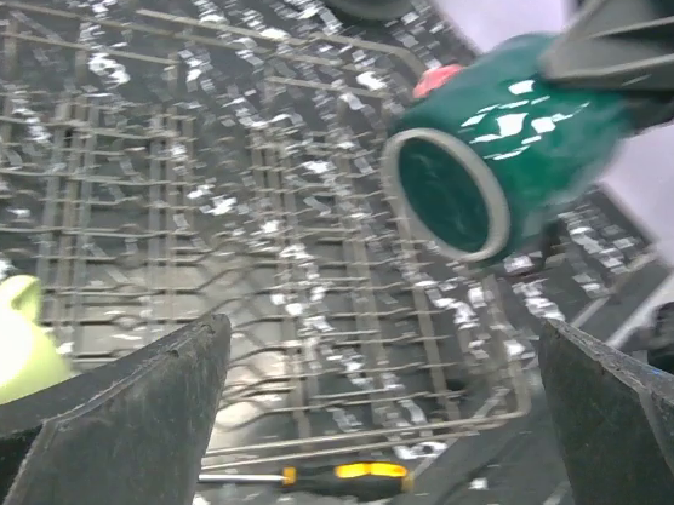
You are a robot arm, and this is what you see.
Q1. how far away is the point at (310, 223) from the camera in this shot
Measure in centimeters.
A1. Roughly 52.2 cm.

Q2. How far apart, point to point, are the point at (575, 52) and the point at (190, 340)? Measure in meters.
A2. Roughly 0.183 m.

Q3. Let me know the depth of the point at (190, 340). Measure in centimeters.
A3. Roughly 12.6 cm.

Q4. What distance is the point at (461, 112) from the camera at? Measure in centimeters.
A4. Roughly 21.1 cm.

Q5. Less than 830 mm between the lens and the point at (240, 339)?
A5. Yep.

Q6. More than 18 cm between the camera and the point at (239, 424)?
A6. Yep.

